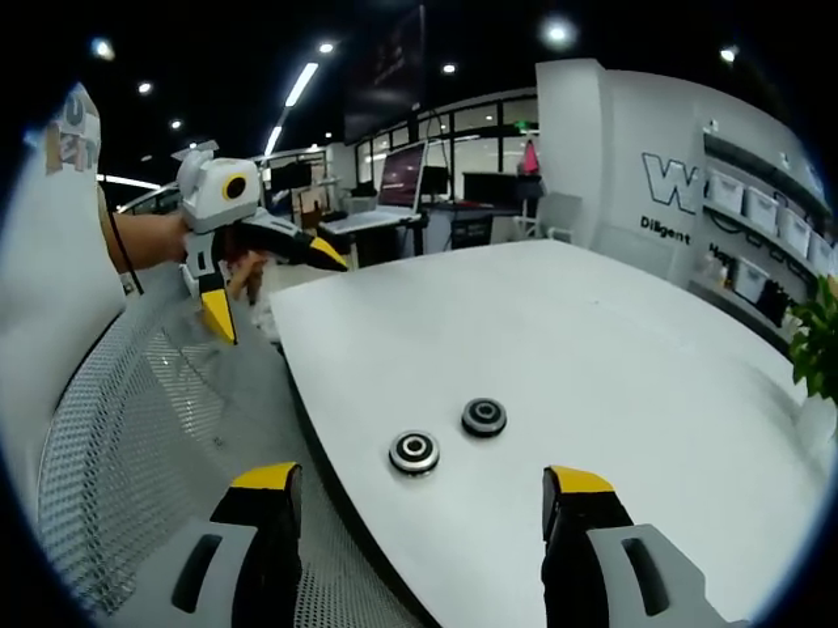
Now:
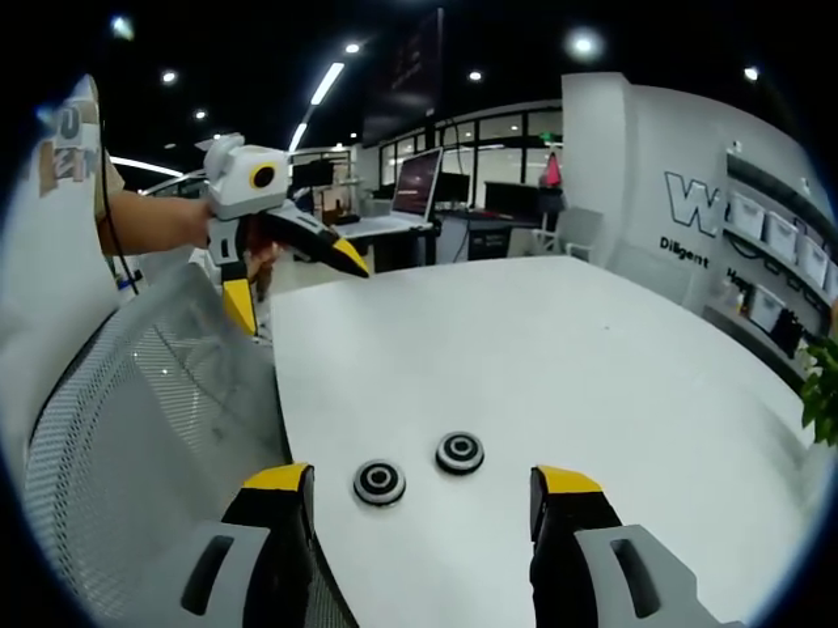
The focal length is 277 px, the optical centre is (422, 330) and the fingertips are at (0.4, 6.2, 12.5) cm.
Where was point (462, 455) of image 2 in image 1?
[488, 419]
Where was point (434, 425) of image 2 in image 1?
[450, 398]
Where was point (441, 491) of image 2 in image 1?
[471, 455]
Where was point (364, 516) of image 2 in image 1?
[402, 486]
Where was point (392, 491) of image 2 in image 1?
[428, 459]
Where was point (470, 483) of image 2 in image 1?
[496, 446]
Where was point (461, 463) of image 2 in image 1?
[487, 426]
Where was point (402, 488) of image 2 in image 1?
[437, 455]
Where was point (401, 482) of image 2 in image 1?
[435, 449]
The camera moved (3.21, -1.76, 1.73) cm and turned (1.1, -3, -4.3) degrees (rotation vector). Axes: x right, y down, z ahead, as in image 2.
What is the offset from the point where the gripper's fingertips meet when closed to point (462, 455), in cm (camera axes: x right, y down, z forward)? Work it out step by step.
In image 1: (488, 419)
Lens distortion: small
With the camera's turn undone = (488, 419) rotated by (-1.1, 3, 4.3) degrees = (497, 432)
Shift in x = 497 − 462 = 35 px
Pixels from centre = 497 − 422 = 75 px
Depth = (focal length × move right − pixels from centre × move ahead) / shift = (277 × 3.21 − 75 × 1.73) / 35 = (889.17 − 129.75) / 35 = 759.42 / 35 = 21.7 cm
Right of the camera ≈ 3.4 cm
Down from the camera ≈ 10.7 cm
From the fingertips = (right, down, depth) − fingertips = (3.4, 10.7, 21.7) − (0.4, 6.2, 12.5) = (3.0, 4.5, 9.2) cm
Is that point where the fingertips would close? no
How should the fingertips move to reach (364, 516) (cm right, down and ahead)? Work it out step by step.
In image 1: (402, 486)
Lens distortion: too large to triangulate
Depth by eye ≈ 18.5 cm
Right of the camera ≈ -4.7 cm
Down from the camera ≈ 15.1 cm
From the fingertips = (right, down, depth) − fingertips = (-4.7, 15.1, 18.5) − (0.4, 6.2, 12.5) = (-5.1, 8.9, 6.0) cm
Is that point where the fingertips would close? no
